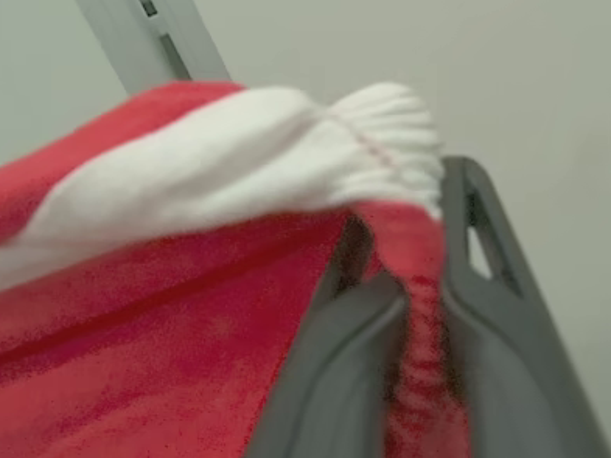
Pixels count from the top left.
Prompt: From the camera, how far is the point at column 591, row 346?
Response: 582 mm.

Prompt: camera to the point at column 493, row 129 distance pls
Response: 538 mm.

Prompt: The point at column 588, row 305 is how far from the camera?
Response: 571 mm.

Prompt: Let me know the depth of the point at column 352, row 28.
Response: 533 mm.

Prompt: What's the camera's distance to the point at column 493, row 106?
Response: 532 mm.

